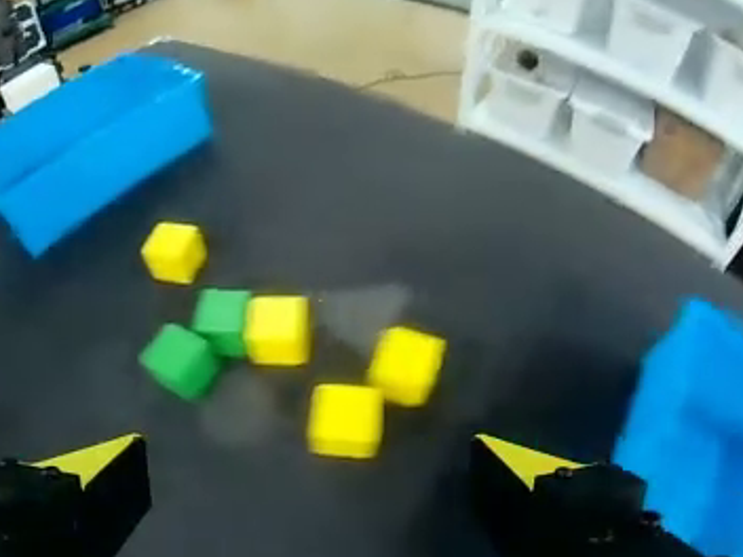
If a box is put right beside the green cube at 180,363 on its left-hand side in the picture, is it horizontally closer to the yellow cube at 406,363 than the green cube at 180,363 is?
A: yes
B: no
B
To slide the green cube at 180,363 away from the yellow cube at 406,363, which way do I push it, left or right, from the camera's view?
A: right
B: left
B
